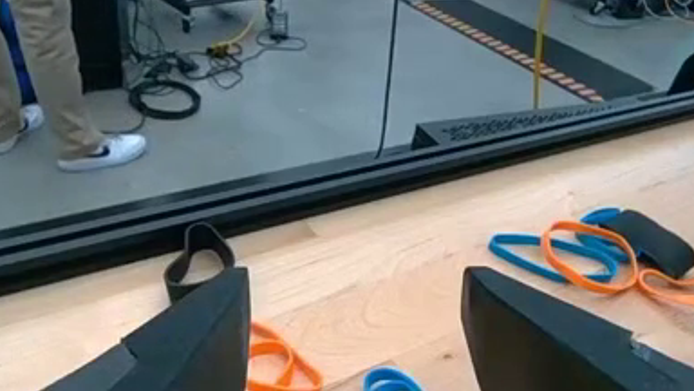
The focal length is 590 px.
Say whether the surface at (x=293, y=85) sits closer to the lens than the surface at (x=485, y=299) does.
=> no
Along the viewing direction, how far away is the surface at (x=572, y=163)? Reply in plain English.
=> Looks like 0.46 m.
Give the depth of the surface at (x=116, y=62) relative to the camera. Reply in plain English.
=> That's 2.02 m.
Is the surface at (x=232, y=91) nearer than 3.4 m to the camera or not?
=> yes
